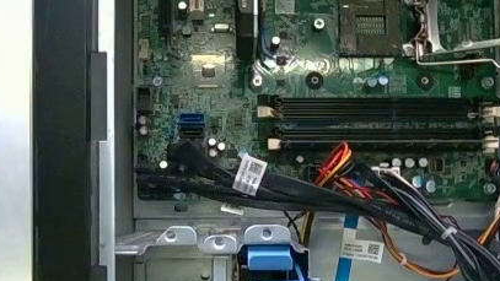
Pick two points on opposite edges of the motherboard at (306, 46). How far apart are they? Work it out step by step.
Physical span ≈ 21.8 cm
Opposite edges: (136, 46), (471, 46)
Span in the image = 471 − 136 = 335 px
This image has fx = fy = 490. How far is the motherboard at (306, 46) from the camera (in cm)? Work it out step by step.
Distance = focal length × physical span / span in the image = 490 × 21.8 / 335 = 31.9 cm
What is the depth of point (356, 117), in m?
0.319
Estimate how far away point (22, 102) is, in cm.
34.5
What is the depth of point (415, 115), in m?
0.320
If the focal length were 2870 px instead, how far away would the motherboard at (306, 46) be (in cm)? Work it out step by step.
Distance = focal length × physical span / span in the image = 2870 × 21.8 / 335 = 186.8 cm
